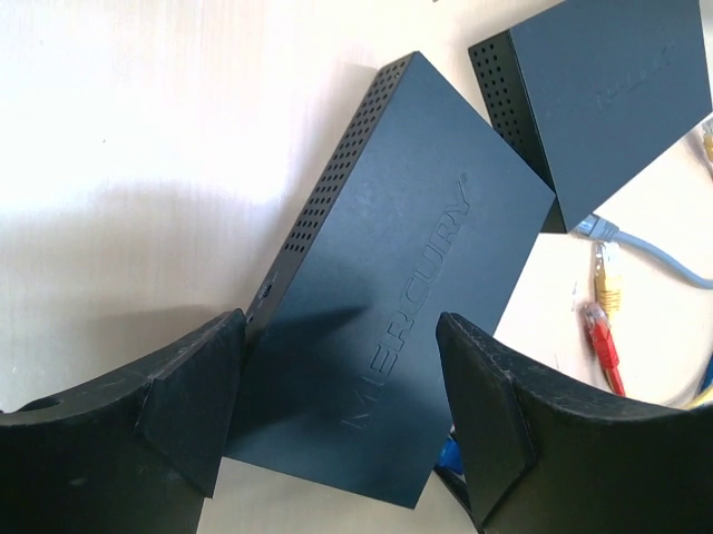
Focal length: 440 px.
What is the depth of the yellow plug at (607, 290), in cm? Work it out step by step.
Real size ≈ 4.6 cm
Edge pixels: (607, 243), (607, 317)
Size in the image = 317 − 243 = 74 px
Depth = focal length × real size / size in the image = 440 × 4.6 / 74 = 27.4 cm
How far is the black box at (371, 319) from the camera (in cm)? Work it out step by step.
Real size ≈ 15.4 cm
Edge pixels: (301, 476), (468, 105)
Size in the image = √((468 − 301)² + (476 − 105)²) = 407 px
Depth = focal length × real size / size in the image = 440 × 15.4 / 407 = 16.6 cm
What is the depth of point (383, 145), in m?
0.154
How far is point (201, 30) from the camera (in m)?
0.145
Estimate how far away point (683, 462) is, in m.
0.044
